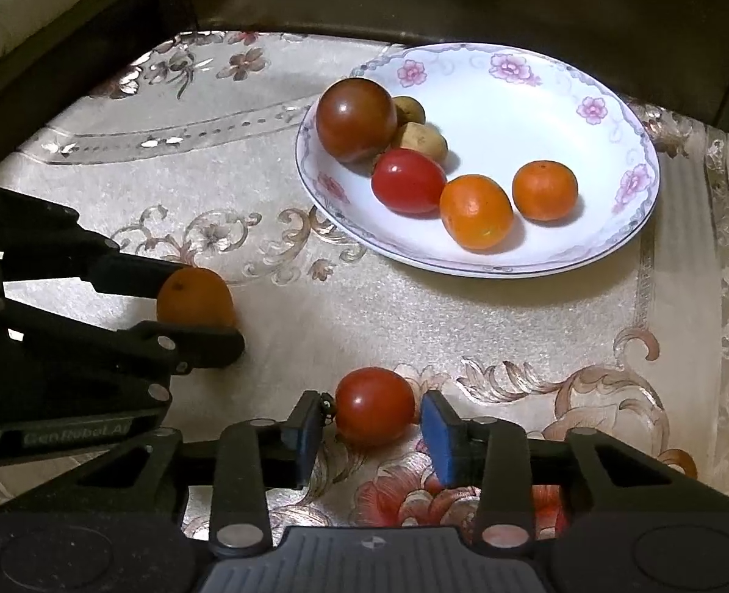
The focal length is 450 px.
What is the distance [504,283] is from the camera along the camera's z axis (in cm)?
19.2

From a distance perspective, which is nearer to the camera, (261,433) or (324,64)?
(261,433)

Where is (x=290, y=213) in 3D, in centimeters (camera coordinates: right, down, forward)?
(-3.9, -4.3, 23.1)

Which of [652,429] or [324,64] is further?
[324,64]

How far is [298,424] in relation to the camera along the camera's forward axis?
10.6 centimetres

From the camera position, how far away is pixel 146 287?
0.183 meters

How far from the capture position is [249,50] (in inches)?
12.67

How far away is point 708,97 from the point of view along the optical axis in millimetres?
213

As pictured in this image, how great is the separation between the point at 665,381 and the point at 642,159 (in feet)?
0.352

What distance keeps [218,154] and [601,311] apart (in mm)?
233

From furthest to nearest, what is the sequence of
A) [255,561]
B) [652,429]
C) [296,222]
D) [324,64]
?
[324,64]
[296,222]
[652,429]
[255,561]

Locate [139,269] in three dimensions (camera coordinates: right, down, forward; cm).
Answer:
(-9.5, -1.1, 17.4)

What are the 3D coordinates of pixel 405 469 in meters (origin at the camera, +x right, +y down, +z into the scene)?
(0.015, 0.063, 0.156)

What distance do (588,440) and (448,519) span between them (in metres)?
0.082

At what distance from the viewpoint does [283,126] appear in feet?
0.890

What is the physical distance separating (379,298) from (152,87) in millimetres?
283

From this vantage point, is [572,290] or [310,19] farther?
[310,19]

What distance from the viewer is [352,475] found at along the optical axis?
0.157 meters

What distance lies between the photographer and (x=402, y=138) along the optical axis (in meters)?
0.210

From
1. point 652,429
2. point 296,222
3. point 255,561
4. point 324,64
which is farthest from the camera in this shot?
point 324,64

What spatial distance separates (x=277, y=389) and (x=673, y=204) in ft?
0.742

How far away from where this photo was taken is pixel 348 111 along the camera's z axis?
0.645 ft

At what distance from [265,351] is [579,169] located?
0.593 ft
